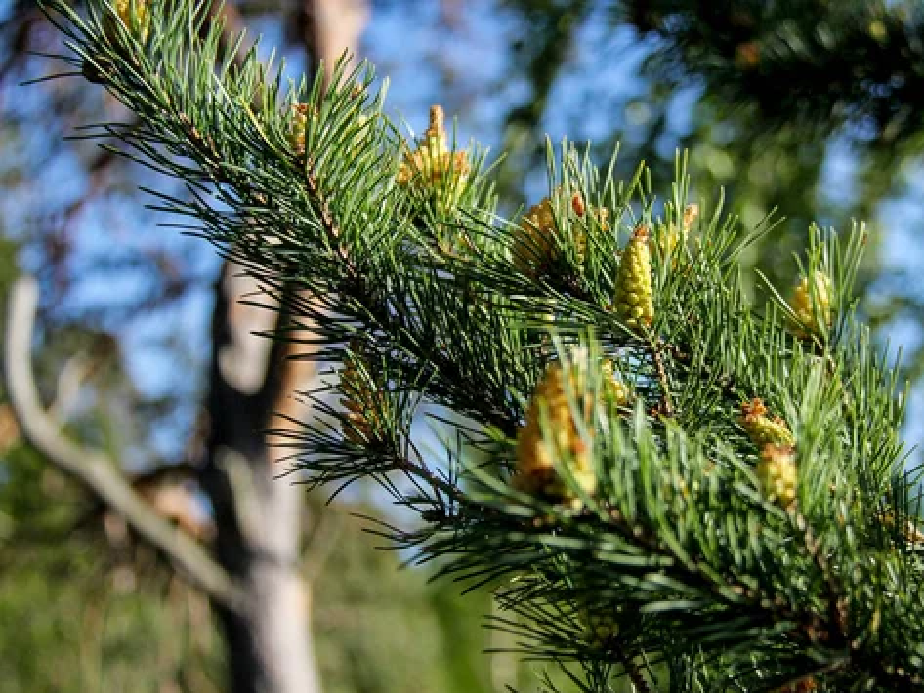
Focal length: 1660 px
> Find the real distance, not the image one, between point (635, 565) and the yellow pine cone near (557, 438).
1.5 in
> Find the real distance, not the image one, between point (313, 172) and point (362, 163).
0.5 in
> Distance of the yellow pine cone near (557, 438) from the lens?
15.9 in
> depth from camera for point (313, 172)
17.8 in
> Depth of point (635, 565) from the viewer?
16.2 in
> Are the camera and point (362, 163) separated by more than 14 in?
yes
